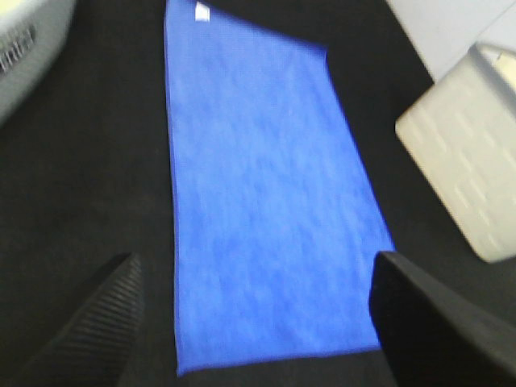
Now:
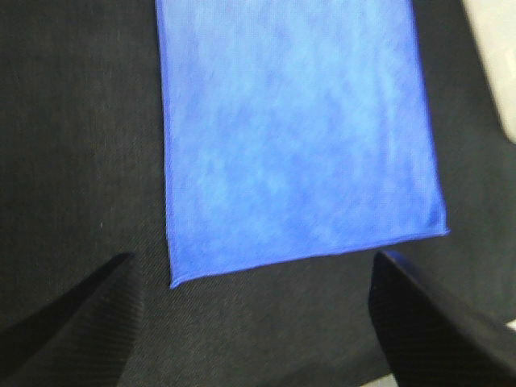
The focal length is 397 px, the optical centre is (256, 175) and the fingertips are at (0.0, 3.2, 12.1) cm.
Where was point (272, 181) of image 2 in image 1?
[259, 292]
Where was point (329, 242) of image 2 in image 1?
[313, 344]
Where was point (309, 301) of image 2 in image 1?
out of view
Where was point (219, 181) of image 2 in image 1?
[215, 291]
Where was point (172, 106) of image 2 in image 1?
[180, 238]
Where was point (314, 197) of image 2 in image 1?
[296, 306]
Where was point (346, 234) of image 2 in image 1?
[329, 338]
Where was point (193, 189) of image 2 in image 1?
[195, 297]
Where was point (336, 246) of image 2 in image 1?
[321, 348]
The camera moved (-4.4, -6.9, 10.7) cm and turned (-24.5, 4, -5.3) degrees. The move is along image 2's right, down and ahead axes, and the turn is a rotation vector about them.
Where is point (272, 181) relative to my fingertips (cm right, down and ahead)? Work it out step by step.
In image 1: (259, 292)
Lens distortion: small
Corrected for the turn = (259, 292) rotated by (24.5, -4, 5.3) degrees = (229, 117)
Parallax in y = 117 − 181 = -64 px
Pixels from centre = 117 − 175 = -58 px
Depth = (focal length × move down − pixels from centre × move ahead) / parallax = (397 × (-6.9) − (-58) × 10.7) / (-64) = (-2739.3 − (-620.6)) / (-64) = -2118.7 / (-64) = 33.1 cm
Right of the camera = (x − centre x) × depth / focal length = (272 − 256) × 33.1 / 397 = 1.3 cm
Down from the camera = (y − centre y) × depth / focal length = (181 − 175) × 33.1 / 397 = 0.5 cm
From the fingertips = (right, down, depth) − fingertips = (1.3, 0.5, 33.1) − (0.0, 3.2, 12.1) = (1.3, -2.7, 21.0) cm
Between the fingers? no
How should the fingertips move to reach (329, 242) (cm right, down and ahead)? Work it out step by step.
In image 1: (313, 344)
Lens distortion: small
Corrected for the turn = (313, 344) rotated by (24.5, -4, 5.3) degrees = (274, 168)
Parallax in y = 168 − 242 = -74 px
Pixels from centre = 168 − 175 = -7 px
Depth = (focal length × move down − pixels from centre × move ahead) / parallax = (397 × (-6.9) − (-7) × 10.7) / (-74) = (-2739.3 − (-74.9)) / (-74) = -2664.4 / (-74) = 36.0 cm
Right of the camera = (x − centre x) × depth / focal length = (329 − 256) × 36.0 / 397 = 6.6 cm
Down from the camera = (y − centre y) × depth / focal length = (242 − 175) × 36.0 / 397 = 6.1 cm
From the fingertips = (right, down, depth) − fingertips = (6.6, 6.1, 36.0) − (0.0, 3.2, 12.1) = (6.6, 2.9, 23.9) cm
Between the fingers? no
